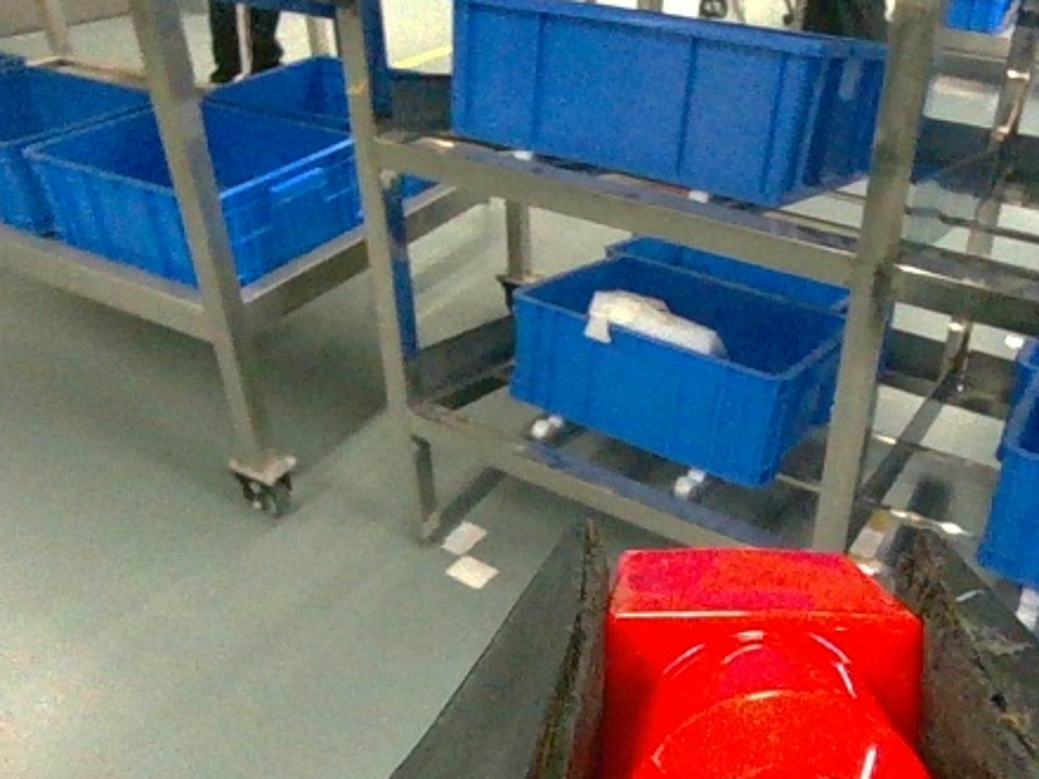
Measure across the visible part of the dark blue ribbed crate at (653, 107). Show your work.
Physical size ≈ 17.6 cm
Edges: (644, 177), (666, 15)
Apparent size = √((666 - 644)² + (177 - 15)²) = 163 px
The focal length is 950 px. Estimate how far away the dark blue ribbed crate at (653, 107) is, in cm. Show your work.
Depth = focal length × physical size / apparent size = 950 × 17.6 / 163 = 102.6 cm
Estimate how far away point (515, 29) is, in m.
1.104
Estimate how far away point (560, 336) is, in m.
1.353
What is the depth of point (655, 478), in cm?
145.9
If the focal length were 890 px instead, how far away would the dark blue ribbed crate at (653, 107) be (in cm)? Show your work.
Depth = focal length × physical size / apparent size = 890 × 17.6 / 163 = 96.1 cm
